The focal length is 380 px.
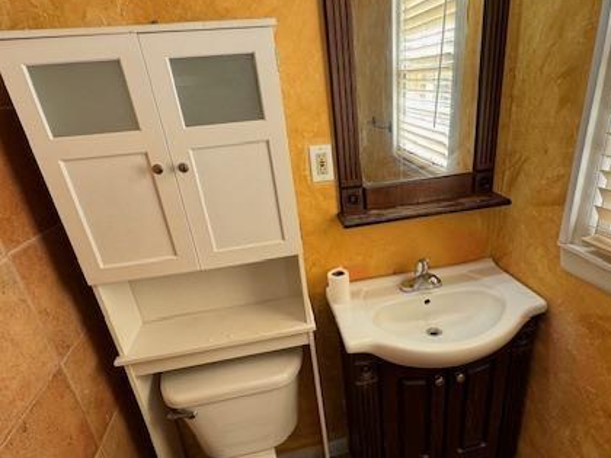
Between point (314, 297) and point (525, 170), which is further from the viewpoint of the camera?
point (314, 297)

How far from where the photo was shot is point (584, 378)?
986mm

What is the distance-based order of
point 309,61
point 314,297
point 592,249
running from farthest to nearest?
point 314,297 > point 309,61 > point 592,249

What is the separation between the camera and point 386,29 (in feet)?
3.83

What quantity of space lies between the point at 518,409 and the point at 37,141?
5.48 ft

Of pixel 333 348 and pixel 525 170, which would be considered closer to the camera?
pixel 525 170

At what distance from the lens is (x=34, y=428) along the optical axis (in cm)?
90

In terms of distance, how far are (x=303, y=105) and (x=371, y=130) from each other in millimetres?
230

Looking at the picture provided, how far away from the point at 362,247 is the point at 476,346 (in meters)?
0.52

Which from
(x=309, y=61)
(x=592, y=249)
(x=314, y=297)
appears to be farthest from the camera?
(x=314, y=297)

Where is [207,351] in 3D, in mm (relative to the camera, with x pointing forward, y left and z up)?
(1182, 293, -381)

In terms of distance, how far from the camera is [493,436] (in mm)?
1300

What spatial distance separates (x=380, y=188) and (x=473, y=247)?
49 centimetres

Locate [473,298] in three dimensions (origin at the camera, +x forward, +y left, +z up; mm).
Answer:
(1308, -621, -258)

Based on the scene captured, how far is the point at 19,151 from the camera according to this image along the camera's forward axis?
107cm

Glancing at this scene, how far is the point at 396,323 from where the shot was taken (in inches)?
51.2

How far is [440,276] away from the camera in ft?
4.60

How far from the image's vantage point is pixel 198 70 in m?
0.99

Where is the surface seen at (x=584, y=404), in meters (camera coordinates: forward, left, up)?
(0.99, -0.83, -0.52)

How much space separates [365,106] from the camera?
122 centimetres

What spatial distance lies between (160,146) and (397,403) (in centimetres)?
104

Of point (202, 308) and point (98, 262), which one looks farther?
point (202, 308)

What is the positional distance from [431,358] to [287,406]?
0.55 metres
